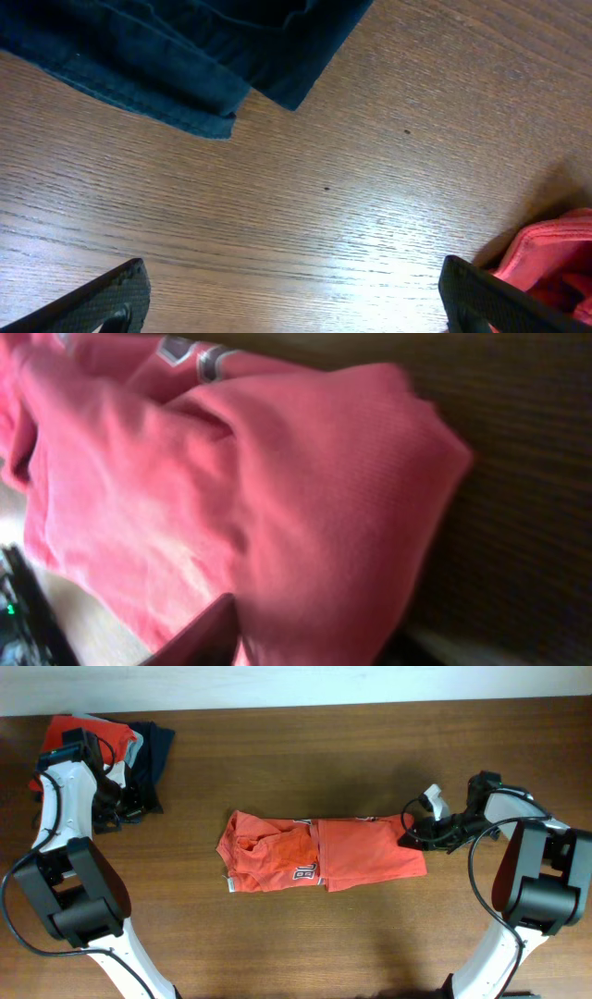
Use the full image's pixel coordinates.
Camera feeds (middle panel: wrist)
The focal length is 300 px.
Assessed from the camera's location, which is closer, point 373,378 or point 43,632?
point 373,378

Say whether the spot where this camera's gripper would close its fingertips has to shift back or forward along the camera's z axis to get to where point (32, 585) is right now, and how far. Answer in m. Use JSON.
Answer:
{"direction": "forward", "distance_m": 0.400}

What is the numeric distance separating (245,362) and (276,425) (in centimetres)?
3.1

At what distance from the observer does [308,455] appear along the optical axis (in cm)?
8.1

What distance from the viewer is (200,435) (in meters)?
0.10

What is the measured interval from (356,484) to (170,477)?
2.80 inches

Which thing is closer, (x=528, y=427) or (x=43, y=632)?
(x=528, y=427)

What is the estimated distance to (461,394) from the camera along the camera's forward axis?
71 mm

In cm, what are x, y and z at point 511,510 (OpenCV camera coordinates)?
(5.0, 0.3, 6.8)

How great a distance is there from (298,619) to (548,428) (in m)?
0.07

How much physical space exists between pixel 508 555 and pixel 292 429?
6.2cm

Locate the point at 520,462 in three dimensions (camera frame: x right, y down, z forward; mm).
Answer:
(50, -8, 65)

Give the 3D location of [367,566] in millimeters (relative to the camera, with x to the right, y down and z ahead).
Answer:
(18, 17, 74)

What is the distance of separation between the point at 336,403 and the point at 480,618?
0.07 meters

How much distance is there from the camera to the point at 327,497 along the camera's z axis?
78mm

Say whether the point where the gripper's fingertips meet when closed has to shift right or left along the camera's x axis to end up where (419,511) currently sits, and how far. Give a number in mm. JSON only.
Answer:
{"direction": "right", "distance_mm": 30}

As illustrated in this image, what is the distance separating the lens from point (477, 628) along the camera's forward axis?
0.08m

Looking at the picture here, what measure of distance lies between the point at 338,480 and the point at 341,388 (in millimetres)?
24

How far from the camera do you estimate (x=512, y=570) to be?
0.07 m

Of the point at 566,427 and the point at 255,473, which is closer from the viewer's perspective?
the point at 566,427

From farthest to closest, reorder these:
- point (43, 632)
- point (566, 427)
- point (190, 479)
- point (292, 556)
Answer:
1. point (43, 632)
2. point (190, 479)
3. point (292, 556)
4. point (566, 427)

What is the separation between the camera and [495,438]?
0.222ft

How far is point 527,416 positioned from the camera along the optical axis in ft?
0.21

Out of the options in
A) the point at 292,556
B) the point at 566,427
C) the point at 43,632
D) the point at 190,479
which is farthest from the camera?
the point at 43,632

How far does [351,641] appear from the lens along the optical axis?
7.7cm

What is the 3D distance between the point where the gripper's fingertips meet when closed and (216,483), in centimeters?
4.8

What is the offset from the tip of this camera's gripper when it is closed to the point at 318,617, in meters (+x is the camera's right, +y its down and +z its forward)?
(0.007, -0.004, -0.016)
